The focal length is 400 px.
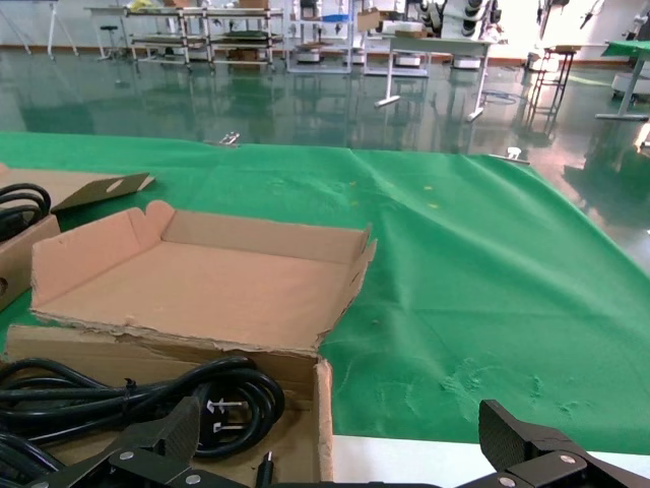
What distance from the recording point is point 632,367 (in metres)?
0.299

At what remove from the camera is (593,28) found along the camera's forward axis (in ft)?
13.315

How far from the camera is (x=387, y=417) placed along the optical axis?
0.264 m

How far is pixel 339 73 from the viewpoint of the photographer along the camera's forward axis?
4.512 metres

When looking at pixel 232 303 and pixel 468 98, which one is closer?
pixel 232 303

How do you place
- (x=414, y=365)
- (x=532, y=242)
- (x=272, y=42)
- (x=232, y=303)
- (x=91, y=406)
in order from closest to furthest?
1. (x=91, y=406)
2. (x=414, y=365)
3. (x=232, y=303)
4. (x=532, y=242)
5. (x=272, y=42)

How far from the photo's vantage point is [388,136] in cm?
291.8

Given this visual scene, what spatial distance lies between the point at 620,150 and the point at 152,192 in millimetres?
3126

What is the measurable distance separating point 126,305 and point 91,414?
0.094 metres

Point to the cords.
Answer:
(153,391)

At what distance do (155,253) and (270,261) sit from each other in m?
0.125

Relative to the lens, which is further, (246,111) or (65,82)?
(65,82)

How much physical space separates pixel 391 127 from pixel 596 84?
8.367ft

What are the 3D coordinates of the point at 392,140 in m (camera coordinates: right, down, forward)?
(0.468, -0.749, 2.842)

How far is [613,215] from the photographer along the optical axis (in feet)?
6.379

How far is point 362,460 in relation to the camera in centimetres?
23.8

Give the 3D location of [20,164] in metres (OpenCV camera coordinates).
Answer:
(-0.505, -0.135, 0.649)

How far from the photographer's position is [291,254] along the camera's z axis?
1.389ft
